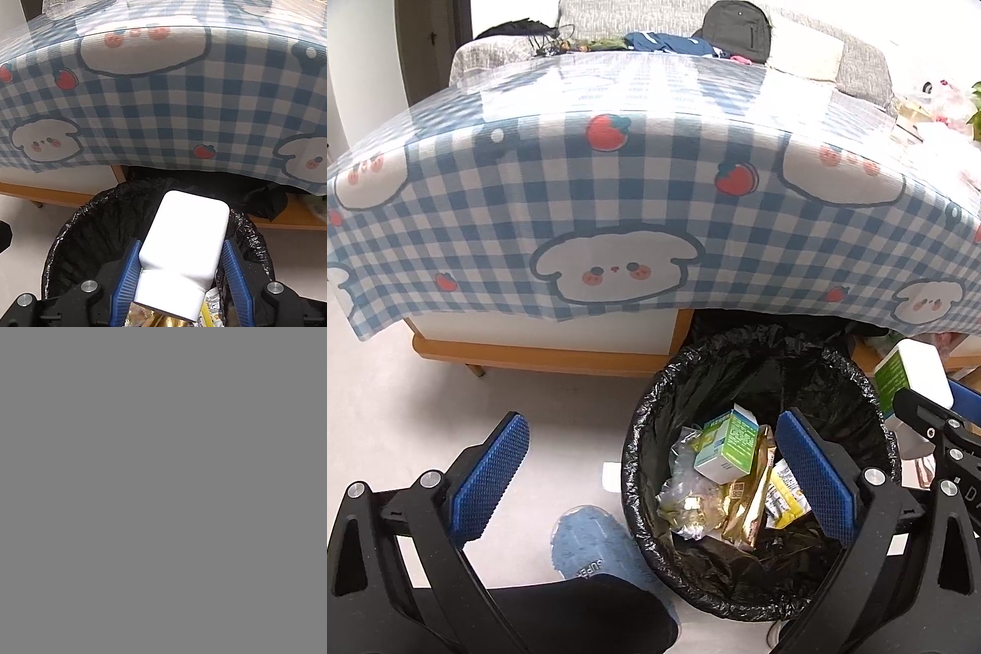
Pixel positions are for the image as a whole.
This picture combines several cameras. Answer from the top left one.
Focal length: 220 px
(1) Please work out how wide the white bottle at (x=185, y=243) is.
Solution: roughly 4 cm
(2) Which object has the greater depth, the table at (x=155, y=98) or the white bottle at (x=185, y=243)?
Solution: the table
